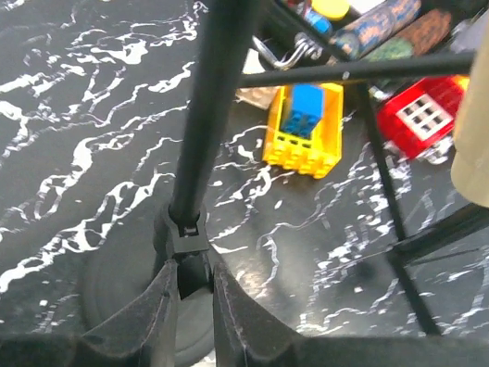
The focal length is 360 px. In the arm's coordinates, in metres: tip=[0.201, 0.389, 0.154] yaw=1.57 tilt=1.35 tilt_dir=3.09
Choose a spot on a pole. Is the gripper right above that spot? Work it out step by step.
Pole: at (231, 20)
Going straight down, the gripper lands at: (195, 274)
Gap right in the image ≈ -0.013 m (measured in the arm's xy plane; from this camera angle, the point appears right of the landing spot)
Gap up in the image ≈ 0.016 m
Image right, in the arm's axes = (cos(yaw), sin(yaw)) = (cos(1.57), sin(1.57)) = (0.001, 1.000)
Image up, in the arm's axes = (-sin(yaw), cos(yaw)) = (-1.000, 0.001)
Move = gap right * image right + gap up * image up = -0.013 * (0.001, 1.000) + 0.016 * (-1.000, 0.001) = (-0.016, -0.013) m
New position = tip + move = (0.201, 0.389) + (-0.016, -0.013) = (0.185, 0.376) m
Length of the move = sqrt((-0.016)^2 + (-0.013)^2) = 0.021 m
Lined up (within 0.02 m)? 0.021 >= 0.02, so no
